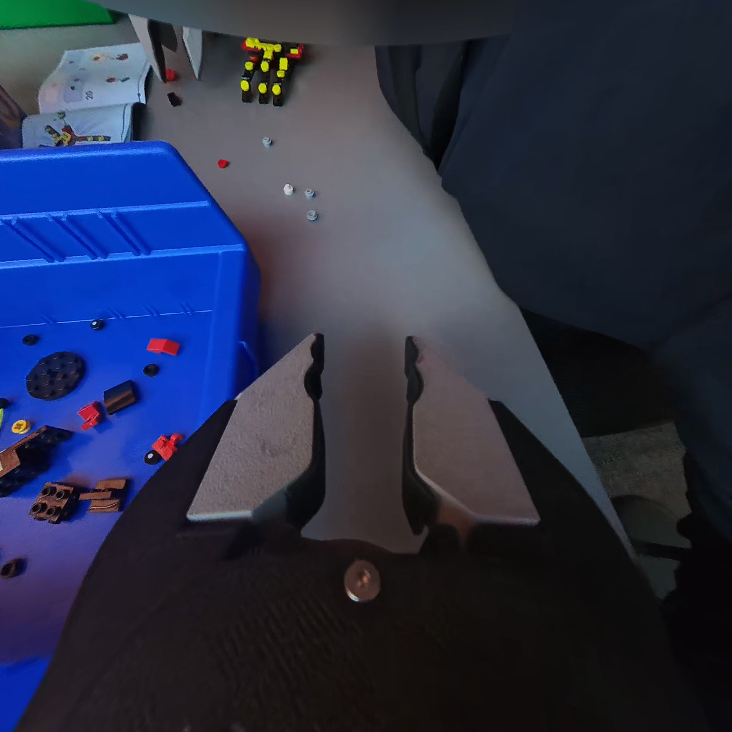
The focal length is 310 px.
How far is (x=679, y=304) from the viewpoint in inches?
4.50

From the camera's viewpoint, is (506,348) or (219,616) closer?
(219,616)

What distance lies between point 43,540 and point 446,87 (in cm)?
32.1

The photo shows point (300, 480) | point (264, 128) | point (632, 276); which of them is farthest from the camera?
point (264, 128)

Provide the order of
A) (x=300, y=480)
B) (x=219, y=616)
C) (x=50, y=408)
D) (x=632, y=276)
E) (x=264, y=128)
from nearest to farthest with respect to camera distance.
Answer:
(x=219, y=616), (x=300, y=480), (x=632, y=276), (x=50, y=408), (x=264, y=128)

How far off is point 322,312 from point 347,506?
0.412ft

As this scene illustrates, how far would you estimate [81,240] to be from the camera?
0.520 feet

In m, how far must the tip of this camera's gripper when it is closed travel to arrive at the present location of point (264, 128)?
0.28

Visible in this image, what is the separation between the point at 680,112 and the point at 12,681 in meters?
0.33

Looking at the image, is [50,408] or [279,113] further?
[279,113]

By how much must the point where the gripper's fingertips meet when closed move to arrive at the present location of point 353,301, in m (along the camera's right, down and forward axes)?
(-0.008, -0.031, 0.065)

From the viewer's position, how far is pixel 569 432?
0.18 metres

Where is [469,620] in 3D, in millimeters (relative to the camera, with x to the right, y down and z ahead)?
(15, 38, 45)

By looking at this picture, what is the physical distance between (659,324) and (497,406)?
91mm

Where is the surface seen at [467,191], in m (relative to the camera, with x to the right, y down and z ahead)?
(0.060, -0.103, 0.182)

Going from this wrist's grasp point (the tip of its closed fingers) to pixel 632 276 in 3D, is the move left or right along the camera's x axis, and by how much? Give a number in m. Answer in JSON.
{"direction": "right", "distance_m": 0.108}

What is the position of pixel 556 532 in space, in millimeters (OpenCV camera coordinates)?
(37, 33, 60)

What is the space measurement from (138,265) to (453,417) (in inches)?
7.52

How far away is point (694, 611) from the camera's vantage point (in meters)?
0.15

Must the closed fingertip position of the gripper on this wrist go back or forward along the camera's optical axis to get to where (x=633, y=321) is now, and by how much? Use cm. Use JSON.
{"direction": "back", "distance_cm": 2.0}

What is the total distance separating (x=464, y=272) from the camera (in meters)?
0.23

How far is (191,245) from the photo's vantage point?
16.9 centimetres

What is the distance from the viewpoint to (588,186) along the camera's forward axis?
0.12 m

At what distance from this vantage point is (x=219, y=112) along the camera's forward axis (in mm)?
309

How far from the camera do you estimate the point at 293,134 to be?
293mm

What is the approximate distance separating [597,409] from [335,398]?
0.21 meters

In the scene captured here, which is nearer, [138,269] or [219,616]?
[219,616]
